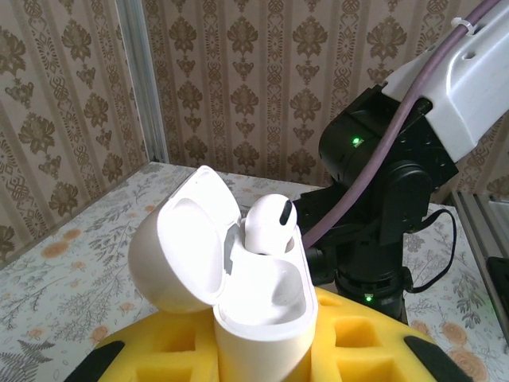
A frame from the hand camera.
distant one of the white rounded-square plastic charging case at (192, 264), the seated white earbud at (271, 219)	The seated white earbud.
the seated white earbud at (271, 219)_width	0.6 inches.
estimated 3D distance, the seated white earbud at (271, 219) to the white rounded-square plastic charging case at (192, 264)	1.3 inches.
